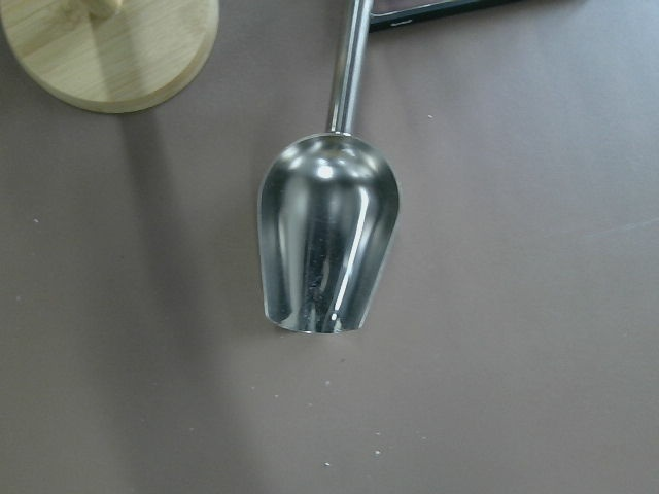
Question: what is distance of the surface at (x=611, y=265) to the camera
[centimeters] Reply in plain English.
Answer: Roughly 38.5 centimetres.

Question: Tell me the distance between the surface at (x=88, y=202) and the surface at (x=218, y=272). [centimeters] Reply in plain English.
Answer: 10.7 centimetres

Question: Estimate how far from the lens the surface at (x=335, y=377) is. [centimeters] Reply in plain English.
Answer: Estimated at 36.6 centimetres.

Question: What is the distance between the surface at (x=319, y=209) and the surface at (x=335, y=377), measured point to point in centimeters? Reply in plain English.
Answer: Roughly 13.3 centimetres.

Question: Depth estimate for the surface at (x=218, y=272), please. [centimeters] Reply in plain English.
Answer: The depth is 35.7 centimetres.

